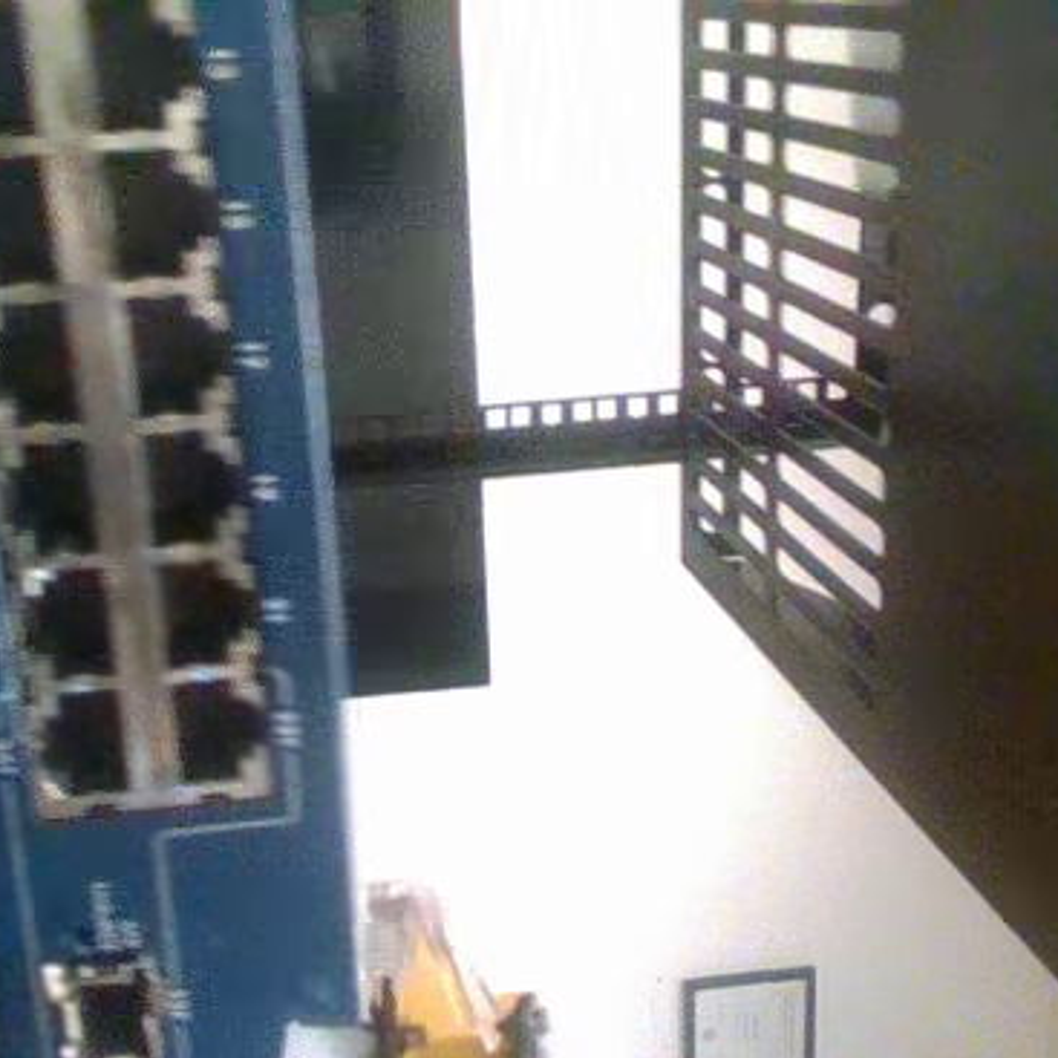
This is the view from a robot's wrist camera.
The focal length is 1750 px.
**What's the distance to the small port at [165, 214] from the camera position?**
Approximately 17.9 cm.

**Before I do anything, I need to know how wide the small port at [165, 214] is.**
Approximately 1.0 cm.

